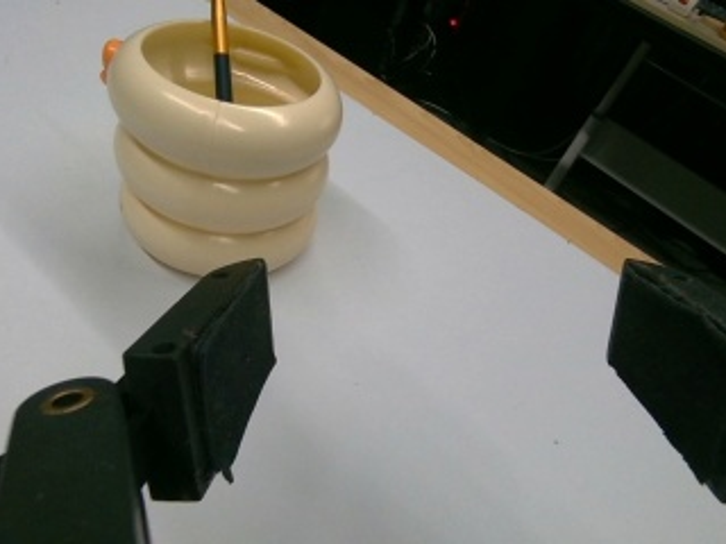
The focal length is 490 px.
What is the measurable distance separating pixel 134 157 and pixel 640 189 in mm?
1664

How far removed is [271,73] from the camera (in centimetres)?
27.2

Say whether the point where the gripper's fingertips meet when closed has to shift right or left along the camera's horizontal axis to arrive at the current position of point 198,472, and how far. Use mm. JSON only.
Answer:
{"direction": "left", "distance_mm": 40}

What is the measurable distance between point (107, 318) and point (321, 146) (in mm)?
126

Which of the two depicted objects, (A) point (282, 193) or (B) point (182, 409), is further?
(A) point (282, 193)

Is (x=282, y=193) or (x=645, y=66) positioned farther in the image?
(x=645, y=66)

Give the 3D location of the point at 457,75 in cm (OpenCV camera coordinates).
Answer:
(37.9, -78.8, 195.1)

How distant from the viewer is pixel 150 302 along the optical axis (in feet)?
0.808

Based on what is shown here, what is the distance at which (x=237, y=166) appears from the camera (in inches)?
8.24

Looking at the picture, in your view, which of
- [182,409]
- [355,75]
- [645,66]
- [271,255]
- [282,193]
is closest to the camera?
[182,409]

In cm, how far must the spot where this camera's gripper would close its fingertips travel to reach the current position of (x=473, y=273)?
21.8

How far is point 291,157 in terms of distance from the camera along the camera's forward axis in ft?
0.706

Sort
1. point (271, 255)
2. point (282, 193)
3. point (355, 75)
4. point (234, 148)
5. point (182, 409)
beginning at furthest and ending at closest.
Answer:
point (355, 75), point (271, 255), point (282, 193), point (234, 148), point (182, 409)

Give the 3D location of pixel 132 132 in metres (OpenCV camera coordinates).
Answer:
(-0.095, -0.058, 0.212)

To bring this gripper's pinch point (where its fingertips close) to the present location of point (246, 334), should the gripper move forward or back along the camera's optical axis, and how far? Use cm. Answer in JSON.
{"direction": "back", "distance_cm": 2.3}

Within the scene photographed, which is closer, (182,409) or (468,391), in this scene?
(182,409)

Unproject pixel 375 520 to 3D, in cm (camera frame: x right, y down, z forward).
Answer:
(0.5, 10.2, 20.2)

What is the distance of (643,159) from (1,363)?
169.2 cm

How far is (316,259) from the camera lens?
29.4cm

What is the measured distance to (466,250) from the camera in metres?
0.338

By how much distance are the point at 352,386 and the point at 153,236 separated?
12.1 cm

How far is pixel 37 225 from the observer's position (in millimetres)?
262

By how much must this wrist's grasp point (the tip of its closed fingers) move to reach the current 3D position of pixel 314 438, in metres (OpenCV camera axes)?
(-0.038, 0.067, 0.107)

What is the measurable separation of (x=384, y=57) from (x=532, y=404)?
169.3cm

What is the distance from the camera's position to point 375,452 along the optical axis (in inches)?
8.70

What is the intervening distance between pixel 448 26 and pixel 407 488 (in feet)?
6.483

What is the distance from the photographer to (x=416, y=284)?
302 millimetres
